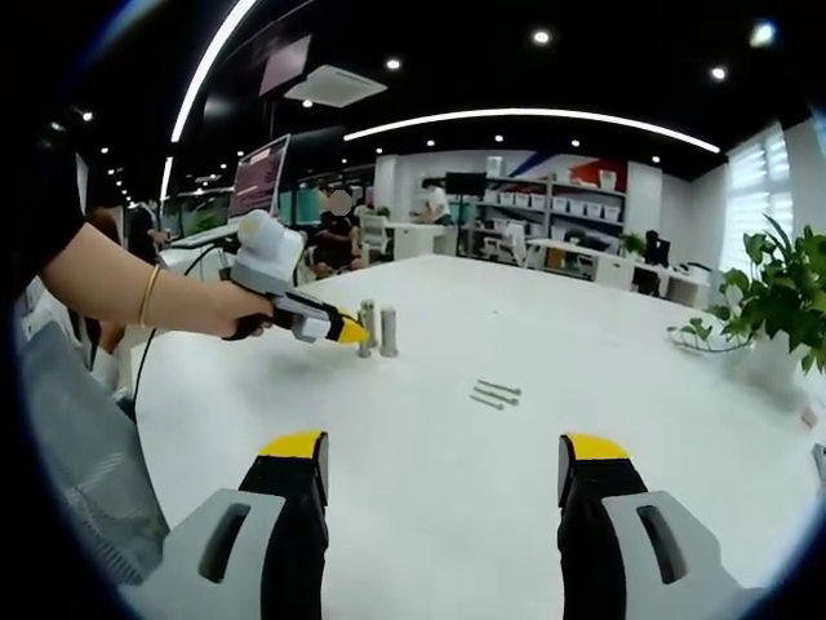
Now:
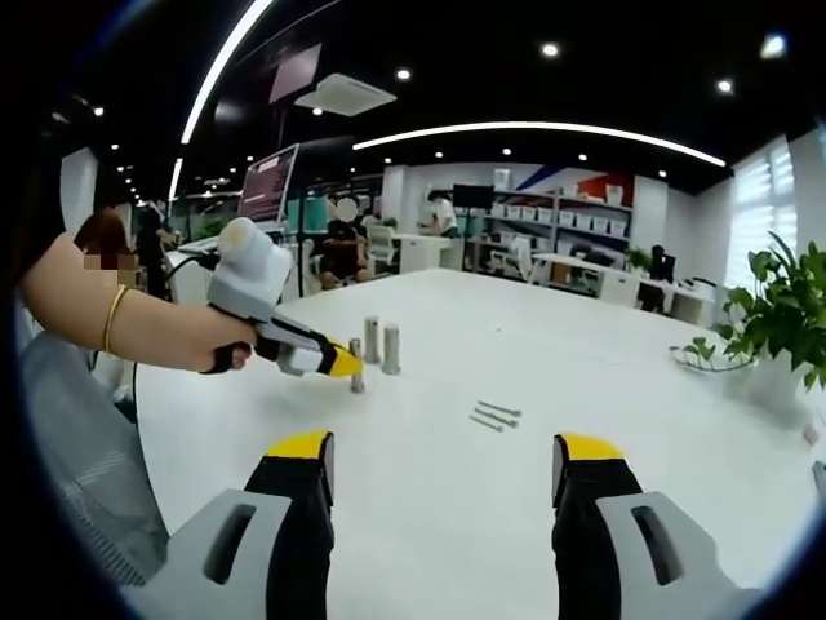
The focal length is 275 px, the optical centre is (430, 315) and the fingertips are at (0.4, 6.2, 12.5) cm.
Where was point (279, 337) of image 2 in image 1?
[293, 309]
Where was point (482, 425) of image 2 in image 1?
[482, 404]
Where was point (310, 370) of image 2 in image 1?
[320, 336]
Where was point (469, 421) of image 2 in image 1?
[468, 400]
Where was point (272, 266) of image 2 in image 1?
[285, 249]
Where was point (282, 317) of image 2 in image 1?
[295, 291]
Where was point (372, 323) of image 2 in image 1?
[368, 306]
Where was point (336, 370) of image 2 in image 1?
[343, 337]
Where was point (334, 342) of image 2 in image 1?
[343, 313]
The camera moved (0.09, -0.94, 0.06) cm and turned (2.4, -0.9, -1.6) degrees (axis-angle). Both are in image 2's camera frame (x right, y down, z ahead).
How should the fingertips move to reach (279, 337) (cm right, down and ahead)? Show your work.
In image 1: (293, 309)
Lens distortion: too large to triangulate
Estimated depth ≈ 21.0 cm
Right of the camera ≈ -13.0 cm
Down from the camera ≈ 1.9 cm
From the fingertips = (right, down, depth) - fingertips = (-13.0, 1.9, 21.0) - (0.4, 6.2, 12.5) = (-13.4, -4.3, 8.5) cm
Between the fingers? no
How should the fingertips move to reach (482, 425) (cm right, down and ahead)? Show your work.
In image 1: (482, 404)
Lens distortion: small
Without the rotation = (482, 404) rotated by (-2.4, 0.9, 1.6) degrees = (485, 419)
Disparity in y = 419 - 425 = -6 px, too small to triangulate
Estimated depth ≈ 27.0 cm
Right of the camera ≈ 5.6 cm
Down from the camera ≈ 11.6 cm
From the fingertips = (right, down, depth) - fingertips = (5.6, 11.6, 27.0) - (0.4, 6.2, 12.5) = (5.2, 5.4, 14.5) cm
Between the fingers? no
